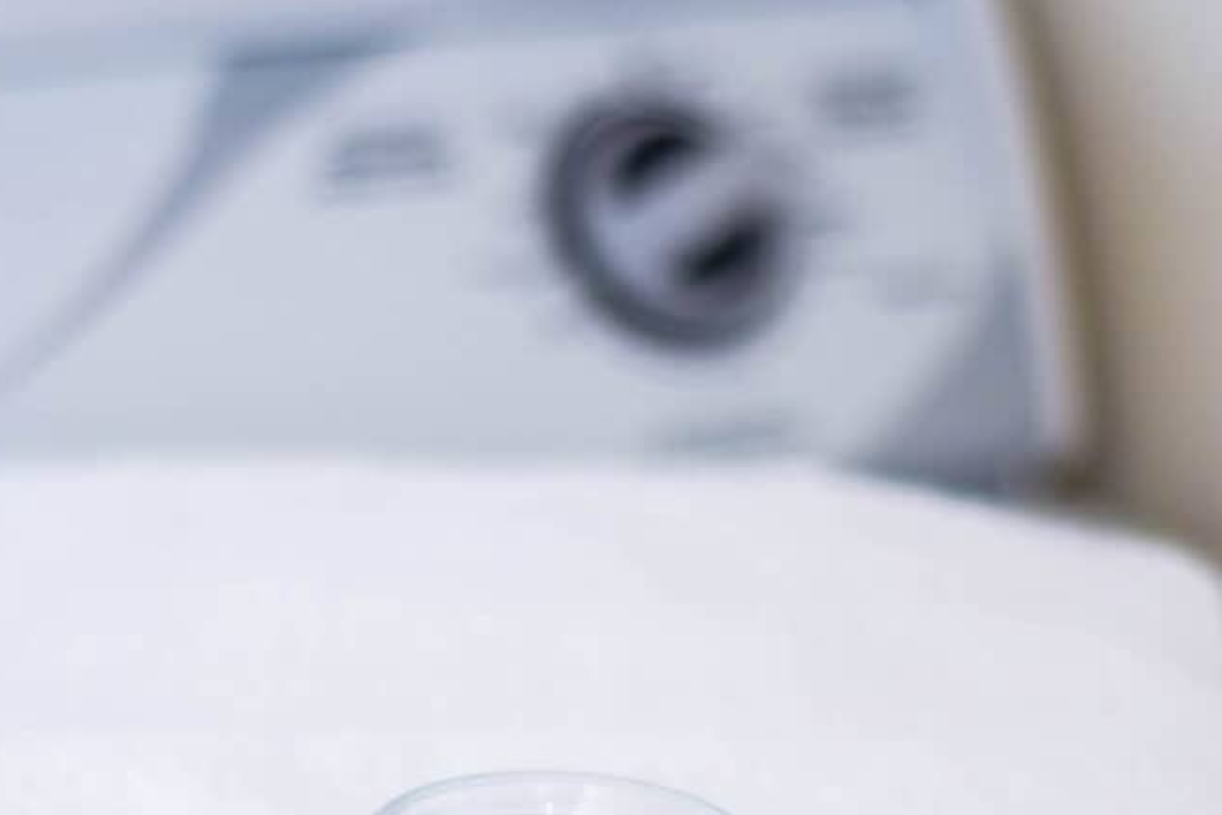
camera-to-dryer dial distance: 1.15 m
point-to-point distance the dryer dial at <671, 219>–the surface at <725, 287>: 0.03 m
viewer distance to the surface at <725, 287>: 1.17 m
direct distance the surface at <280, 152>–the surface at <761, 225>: 0.15 m
